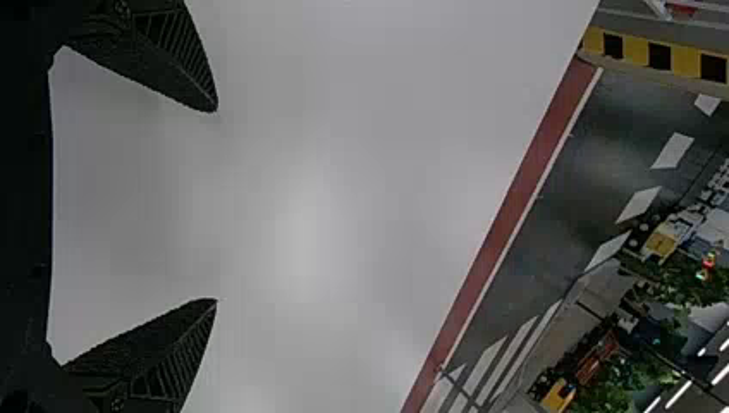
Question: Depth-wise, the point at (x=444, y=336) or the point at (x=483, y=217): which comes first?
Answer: the point at (x=483, y=217)

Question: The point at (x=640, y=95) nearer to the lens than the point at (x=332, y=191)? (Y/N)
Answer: N

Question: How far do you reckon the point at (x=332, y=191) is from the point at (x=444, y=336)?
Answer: 3.108 m

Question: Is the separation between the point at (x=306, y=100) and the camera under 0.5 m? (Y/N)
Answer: Y

